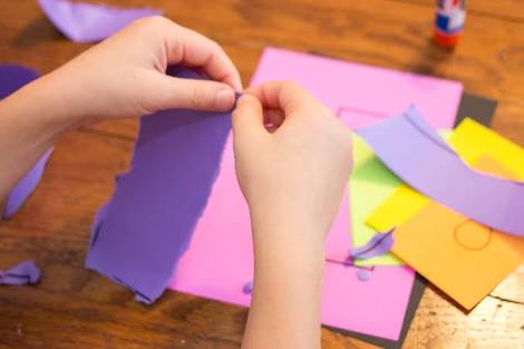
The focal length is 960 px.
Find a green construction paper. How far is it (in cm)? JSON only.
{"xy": [370, 196], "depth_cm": 86.0}
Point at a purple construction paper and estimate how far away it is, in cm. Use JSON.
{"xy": [159, 197], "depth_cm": 84.0}
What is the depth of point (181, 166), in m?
0.830
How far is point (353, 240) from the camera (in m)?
0.835
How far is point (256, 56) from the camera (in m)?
0.973
